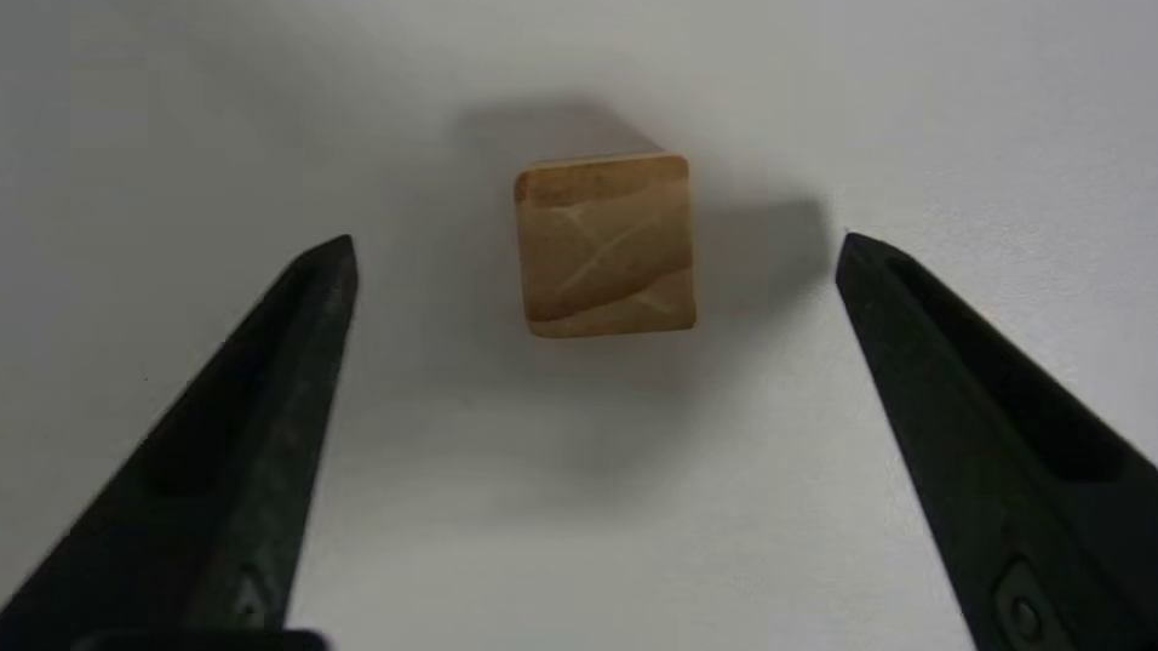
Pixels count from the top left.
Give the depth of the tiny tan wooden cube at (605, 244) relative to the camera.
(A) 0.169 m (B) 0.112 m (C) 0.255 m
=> B
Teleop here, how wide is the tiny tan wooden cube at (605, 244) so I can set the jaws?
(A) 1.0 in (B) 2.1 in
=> A
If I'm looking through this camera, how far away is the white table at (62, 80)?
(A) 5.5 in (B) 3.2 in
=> A
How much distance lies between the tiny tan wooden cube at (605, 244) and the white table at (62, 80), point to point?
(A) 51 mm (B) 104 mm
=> B
